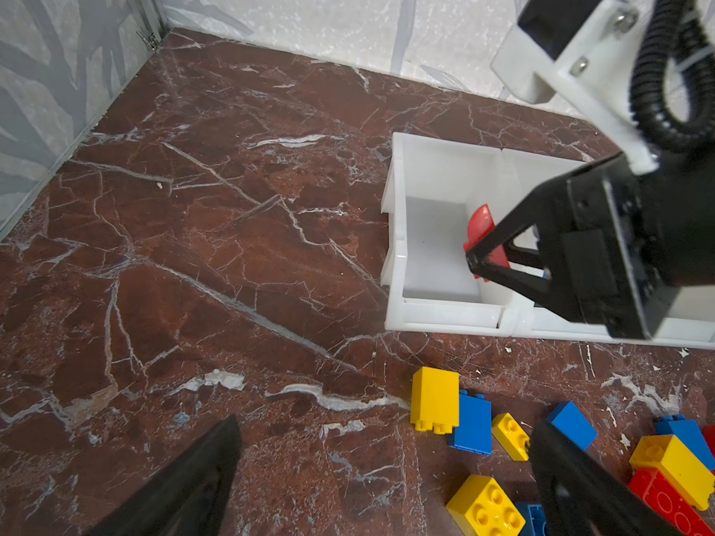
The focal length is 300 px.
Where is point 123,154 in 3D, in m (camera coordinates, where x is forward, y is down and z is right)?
(0.355, -0.117, -0.257)

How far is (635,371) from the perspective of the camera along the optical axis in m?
0.29

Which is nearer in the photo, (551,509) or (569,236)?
(551,509)

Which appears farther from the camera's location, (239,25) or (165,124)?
(239,25)

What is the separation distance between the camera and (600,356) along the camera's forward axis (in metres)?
0.30

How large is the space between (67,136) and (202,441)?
498 millimetres

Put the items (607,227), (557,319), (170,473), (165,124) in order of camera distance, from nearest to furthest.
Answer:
(170,473) < (607,227) < (557,319) < (165,124)

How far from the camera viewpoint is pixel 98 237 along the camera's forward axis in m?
0.30

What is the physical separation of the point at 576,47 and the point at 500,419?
24.7 cm

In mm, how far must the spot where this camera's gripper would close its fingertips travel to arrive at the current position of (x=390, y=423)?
175

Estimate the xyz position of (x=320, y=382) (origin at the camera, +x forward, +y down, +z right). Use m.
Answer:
(0.263, 0.092, -0.031)

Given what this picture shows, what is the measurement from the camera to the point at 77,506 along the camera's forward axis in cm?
21.4

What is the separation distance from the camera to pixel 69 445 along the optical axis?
0.752 feet

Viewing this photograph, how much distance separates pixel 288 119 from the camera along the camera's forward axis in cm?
41.5

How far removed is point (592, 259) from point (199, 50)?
21.97 inches

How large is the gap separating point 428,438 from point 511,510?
7.2cm

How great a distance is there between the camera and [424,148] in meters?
0.31

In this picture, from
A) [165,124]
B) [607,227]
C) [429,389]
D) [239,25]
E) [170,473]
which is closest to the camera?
[170,473]

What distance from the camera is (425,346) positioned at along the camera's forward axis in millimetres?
286

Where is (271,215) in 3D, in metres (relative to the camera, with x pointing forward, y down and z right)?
(0.338, -0.054, -0.092)

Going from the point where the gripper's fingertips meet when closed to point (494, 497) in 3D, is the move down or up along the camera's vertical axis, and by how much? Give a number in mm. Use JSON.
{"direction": "down", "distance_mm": 99}

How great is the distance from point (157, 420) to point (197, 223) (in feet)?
0.56

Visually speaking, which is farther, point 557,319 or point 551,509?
point 557,319

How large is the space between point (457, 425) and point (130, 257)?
322mm

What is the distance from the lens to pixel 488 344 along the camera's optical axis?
11.55 inches

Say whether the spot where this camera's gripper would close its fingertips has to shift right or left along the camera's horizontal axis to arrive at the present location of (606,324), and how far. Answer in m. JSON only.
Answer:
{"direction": "right", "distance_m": 0.097}

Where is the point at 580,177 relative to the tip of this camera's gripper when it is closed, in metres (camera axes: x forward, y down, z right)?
(0.019, -0.084, 0.082)
